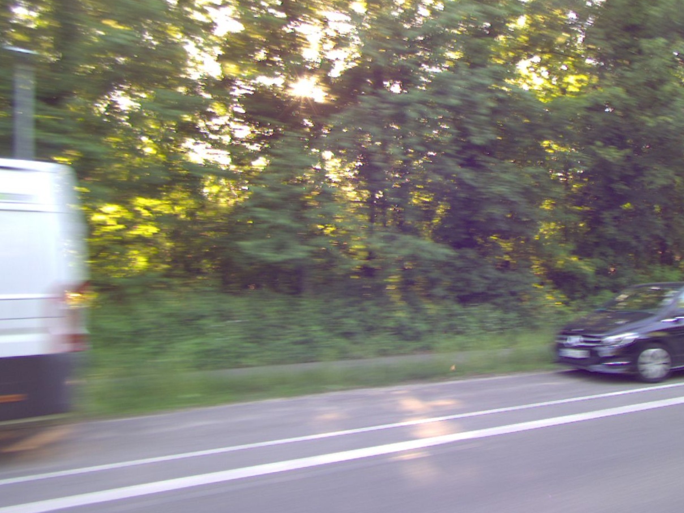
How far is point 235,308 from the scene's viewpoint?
12397 millimetres

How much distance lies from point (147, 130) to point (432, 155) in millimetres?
6600

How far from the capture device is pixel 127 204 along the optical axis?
559 inches

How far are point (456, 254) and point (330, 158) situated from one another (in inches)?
171

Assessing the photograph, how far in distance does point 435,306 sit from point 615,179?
7.31 meters

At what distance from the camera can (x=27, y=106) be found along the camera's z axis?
35.2ft

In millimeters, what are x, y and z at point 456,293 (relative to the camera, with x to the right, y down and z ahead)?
(3621, 1123, 17183)

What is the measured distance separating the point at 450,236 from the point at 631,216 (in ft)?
23.8

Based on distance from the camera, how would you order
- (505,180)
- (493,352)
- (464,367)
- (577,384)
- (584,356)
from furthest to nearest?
(505,180), (493,352), (464,367), (584,356), (577,384)

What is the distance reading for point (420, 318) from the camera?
1405cm

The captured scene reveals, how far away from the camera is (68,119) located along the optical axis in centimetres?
1109

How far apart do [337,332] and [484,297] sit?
5120mm

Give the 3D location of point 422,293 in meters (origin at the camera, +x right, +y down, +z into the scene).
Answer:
(2.32, 1.01, 15.65)

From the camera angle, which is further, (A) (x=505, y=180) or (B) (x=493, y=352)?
(A) (x=505, y=180)

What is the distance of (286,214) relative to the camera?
13433mm

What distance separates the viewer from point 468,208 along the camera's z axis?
1547 centimetres

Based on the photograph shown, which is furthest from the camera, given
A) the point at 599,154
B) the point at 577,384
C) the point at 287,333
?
the point at 599,154

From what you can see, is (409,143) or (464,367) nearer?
(464,367)

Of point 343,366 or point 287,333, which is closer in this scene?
point 343,366

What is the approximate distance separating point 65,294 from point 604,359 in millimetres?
7154

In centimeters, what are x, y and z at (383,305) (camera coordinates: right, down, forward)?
(106, 117, 1379)

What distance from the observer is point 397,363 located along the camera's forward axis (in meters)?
9.36

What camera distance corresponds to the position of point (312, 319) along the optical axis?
12.8m
